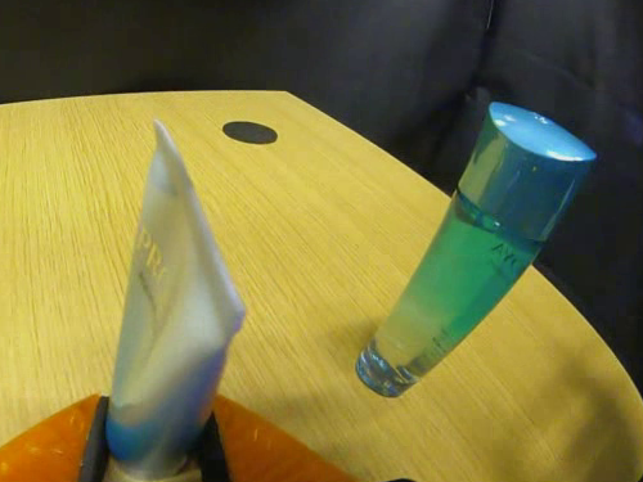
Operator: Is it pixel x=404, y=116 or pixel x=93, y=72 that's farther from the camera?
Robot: pixel x=404, y=116
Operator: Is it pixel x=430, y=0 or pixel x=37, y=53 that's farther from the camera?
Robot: pixel x=430, y=0
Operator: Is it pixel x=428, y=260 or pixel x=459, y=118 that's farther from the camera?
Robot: pixel x=459, y=118
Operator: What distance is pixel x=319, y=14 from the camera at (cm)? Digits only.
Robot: 42.8
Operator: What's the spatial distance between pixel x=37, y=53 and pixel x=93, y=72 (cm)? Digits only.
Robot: 6.3
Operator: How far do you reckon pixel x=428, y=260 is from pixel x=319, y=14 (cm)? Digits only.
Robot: 41.8
